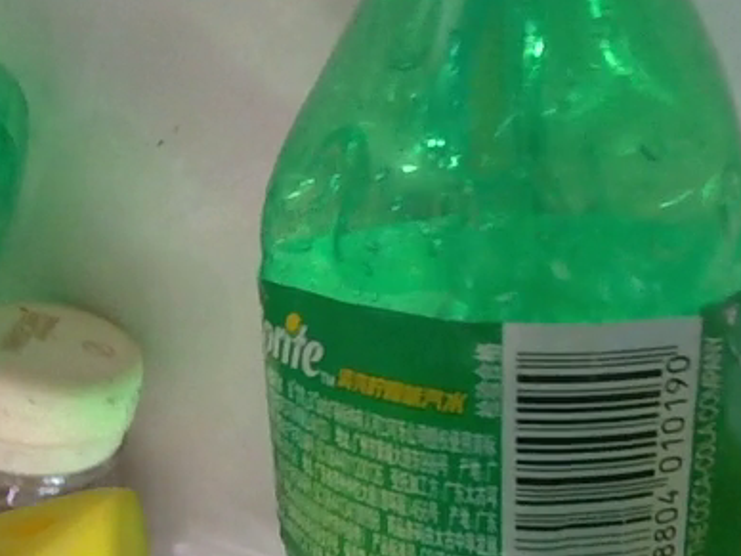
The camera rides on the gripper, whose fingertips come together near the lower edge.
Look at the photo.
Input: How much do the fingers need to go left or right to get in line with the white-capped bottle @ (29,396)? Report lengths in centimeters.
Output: 7 cm to the left
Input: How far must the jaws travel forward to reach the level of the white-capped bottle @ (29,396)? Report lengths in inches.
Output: approx. 1 in
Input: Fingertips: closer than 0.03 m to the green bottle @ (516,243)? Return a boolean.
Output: false
